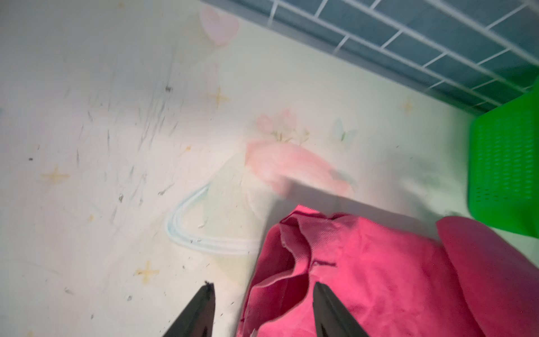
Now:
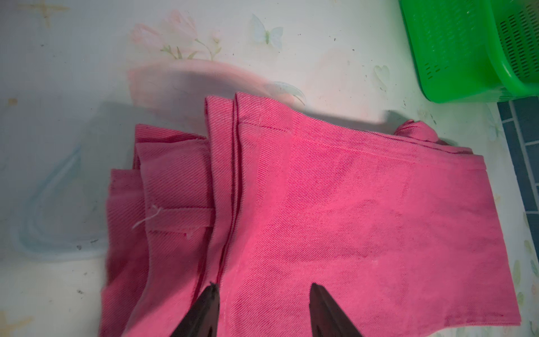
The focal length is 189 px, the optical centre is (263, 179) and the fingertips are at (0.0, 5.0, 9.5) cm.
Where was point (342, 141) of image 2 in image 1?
[388, 235]
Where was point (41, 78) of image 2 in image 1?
[204, 138]
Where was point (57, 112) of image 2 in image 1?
[205, 159]
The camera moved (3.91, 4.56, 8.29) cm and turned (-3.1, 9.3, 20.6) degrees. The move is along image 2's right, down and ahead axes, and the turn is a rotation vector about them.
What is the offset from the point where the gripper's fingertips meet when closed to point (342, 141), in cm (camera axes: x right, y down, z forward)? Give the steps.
In image 1: (388, 235)
Lens distortion: small, but non-square pixels can throw off triangulation
Depth ~ 18.5 cm
Right of the camera ~ 7.8 cm
Down from the camera ~ -3.5 cm
From the fingertips = (right, down, depth) - fingertips = (7.8, -3.5, 18.5) - (0.0, 5.0, 9.5) = (7.8, -8.5, 9.0) cm
Between the fingers? no
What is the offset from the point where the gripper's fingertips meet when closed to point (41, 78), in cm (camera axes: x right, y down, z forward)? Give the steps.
In image 1: (204, 138)
Lens distortion: small
With the camera's turn undone = (204, 138) rotated by (3.1, -9.3, -20.6) degrees = (154, 155)
Shift in x = 154 - 41 = 113 px
Pixels from centre = 154 - 263 = -109 px
Depth = (focal length * move right - pixels from centre * move ahead) / shift = (189 * 3.91 - (-109) * 8.29) / 113 = (738.99 - (-903.61)) / 113 = 1642.6 / 113 = 14.5 cm
Right of the camera ~ -17.0 cm
Down from the camera ~ -7.3 cm
From the fingertips = (right, down, depth) - fingertips = (-17.0, -7.3, 14.5) - (0.0, 5.0, 9.5) = (-17.0, -12.3, 5.0) cm
Between the fingers? no
